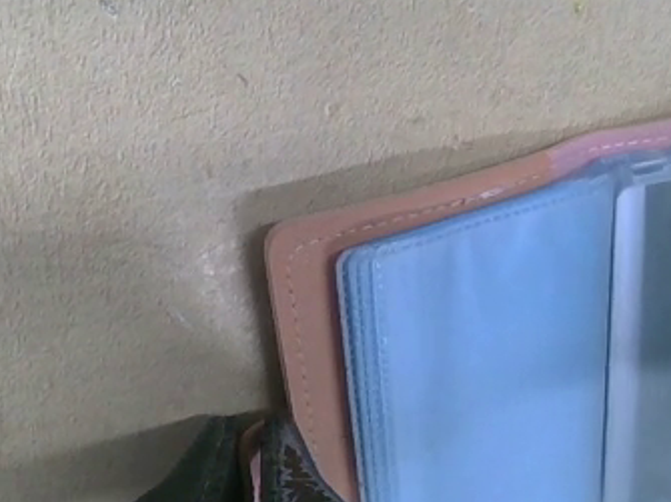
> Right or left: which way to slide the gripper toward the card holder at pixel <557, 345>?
Relative to the gripper, the card holder at pixel <557, 345> is on the right.
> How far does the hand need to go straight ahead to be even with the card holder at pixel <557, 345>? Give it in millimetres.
The approach-axis offset between the TCP and the card holder at pixel <557, 345> is 20 millimetres.
